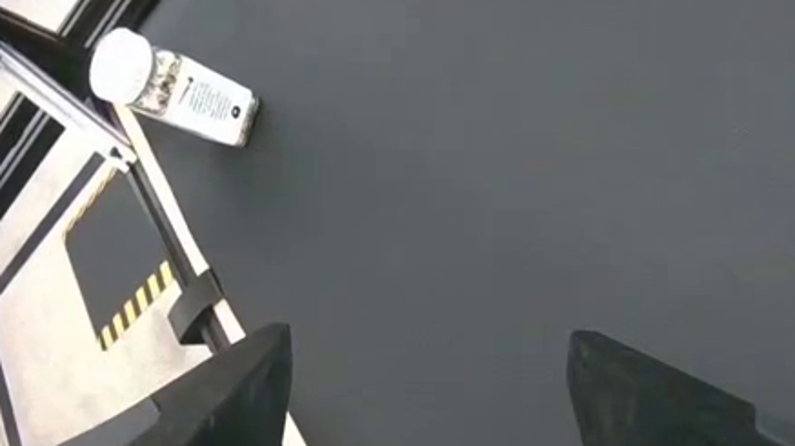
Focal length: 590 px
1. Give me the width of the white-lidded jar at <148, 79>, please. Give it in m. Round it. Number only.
0.04
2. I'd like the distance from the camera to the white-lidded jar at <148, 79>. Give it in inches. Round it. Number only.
14
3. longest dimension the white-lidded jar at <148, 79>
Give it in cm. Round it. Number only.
11
